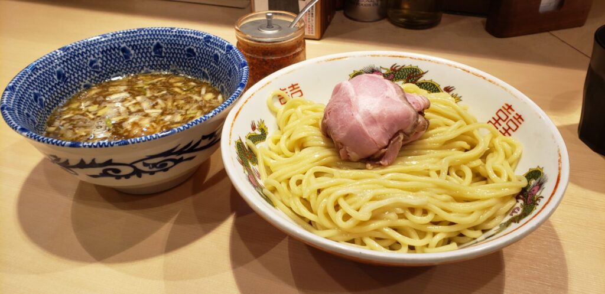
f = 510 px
[request] If I'm looking through this camera, how far away is the coiled noodle pile located at column 400, row 190 (cm)? Use a full sentence.
[reply] The coiled noodle pile located at column 400, row 190 lies at roughly 33.0 cm from the camera.
[request] What's the distance from my viewpoint to the pink pork slice located at column 373, row 118 (cm)? Use a full sentence.
[reply] The distance between the lens and the pink pork slice located at column 373, row 118 is 33.4 cm.
[request] From this photo, how wide is the glass jar of chili paste located at column 270, row 42 (cm)? Use a full sentence.
[reply] Side to side, the width of the glass jar of chili paste located at column 270, row 42 is about 5.9 cm.
[request] To pick up the pink pork slice located at column 373, row 118, how wide is it across (cm)? Use a full sentence.
[reply] Edge to edge, the pink pork slice located at column 373, row 118 spans 6.9 cm.
[request] How long is it, the metal jar lid located at column 269, row 26 (cm)? Use a full sentence.
[reply] Judging from the image, the metal jar lid located at column 269, row 26 is about 6.0 cm long.
